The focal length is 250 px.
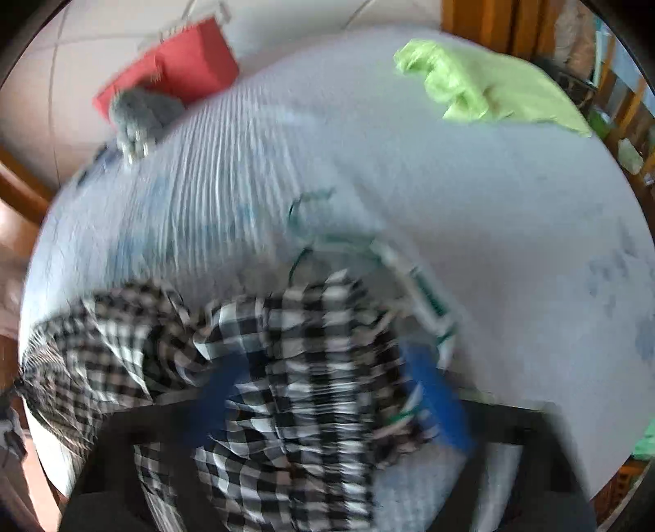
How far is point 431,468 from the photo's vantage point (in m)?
0.12

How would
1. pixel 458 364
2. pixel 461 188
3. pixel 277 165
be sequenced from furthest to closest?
pixel 277 165 > pixel 461 188 > pixel 458 364

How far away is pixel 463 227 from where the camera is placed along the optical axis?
167mm

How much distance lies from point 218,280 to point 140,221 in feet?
0.53

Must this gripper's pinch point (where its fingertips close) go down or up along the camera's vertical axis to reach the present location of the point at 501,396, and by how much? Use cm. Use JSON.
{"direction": "down", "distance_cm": 4.4}

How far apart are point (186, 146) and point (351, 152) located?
0.23m

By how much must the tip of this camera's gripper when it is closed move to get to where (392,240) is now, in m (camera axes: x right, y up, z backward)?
(0.047, 0.062, -0.044)

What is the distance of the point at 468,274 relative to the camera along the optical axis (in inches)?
6.12

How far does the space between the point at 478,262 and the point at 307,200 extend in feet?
0.46

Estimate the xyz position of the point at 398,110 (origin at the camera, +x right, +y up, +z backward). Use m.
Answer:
(0.079, 0.180, -0.222)

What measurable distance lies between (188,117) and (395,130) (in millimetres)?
330

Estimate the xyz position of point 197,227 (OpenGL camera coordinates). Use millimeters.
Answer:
(-120, 46, -212)

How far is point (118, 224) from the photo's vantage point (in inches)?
9.82

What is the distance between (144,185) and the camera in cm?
26.3

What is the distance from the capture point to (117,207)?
264 millimetres

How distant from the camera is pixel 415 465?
121mm

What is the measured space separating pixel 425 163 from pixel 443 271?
10.1 cm

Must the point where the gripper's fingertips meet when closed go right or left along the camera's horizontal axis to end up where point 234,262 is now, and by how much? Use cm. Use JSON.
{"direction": "left", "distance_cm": 7.3}

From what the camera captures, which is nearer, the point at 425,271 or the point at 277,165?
the point at 425,271

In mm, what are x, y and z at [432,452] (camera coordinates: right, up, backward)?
(69, -114, -122)

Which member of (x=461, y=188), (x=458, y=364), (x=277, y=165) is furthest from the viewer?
(x=277, y=165)

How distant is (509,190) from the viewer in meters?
0.17

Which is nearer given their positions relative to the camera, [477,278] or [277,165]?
[477,278]

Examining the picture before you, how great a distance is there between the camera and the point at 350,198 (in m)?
0.19

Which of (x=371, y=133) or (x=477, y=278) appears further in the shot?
(x=371, y=133)

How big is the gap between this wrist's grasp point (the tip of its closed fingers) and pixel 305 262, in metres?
0.07

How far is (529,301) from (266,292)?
0.20 meters
